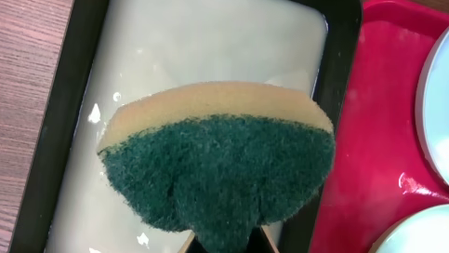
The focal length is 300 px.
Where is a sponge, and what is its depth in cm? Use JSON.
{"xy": [217, 148], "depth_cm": 6.5}
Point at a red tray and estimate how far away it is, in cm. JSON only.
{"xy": [385, 185], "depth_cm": 25.6}
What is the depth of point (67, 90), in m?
0.20
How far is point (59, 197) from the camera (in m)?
0.22
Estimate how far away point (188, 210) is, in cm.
7.1
